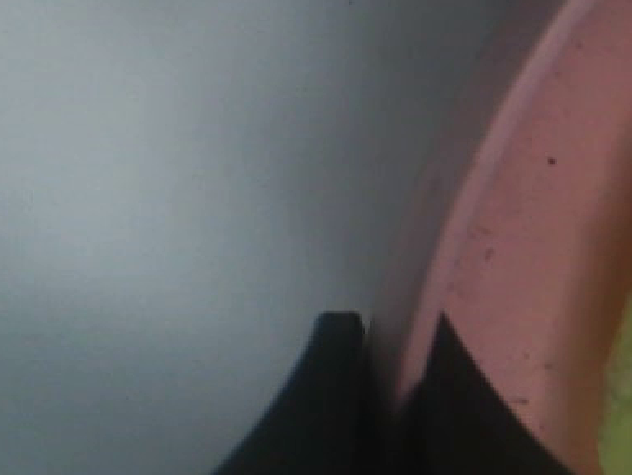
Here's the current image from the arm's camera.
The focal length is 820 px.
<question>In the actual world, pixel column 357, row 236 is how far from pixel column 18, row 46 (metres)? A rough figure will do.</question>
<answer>Approximately 0.10 m.</answer>
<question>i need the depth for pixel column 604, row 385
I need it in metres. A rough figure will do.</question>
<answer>Estimated at 0.13 m.</answer>
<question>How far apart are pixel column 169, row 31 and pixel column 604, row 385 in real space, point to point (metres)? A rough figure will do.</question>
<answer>About 0.13 m apart.</answer>
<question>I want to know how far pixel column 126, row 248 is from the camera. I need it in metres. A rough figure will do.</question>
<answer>Estimated at 0.21 m.</answer>
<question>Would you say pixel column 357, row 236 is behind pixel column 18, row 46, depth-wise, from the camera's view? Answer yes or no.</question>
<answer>yes</answer>
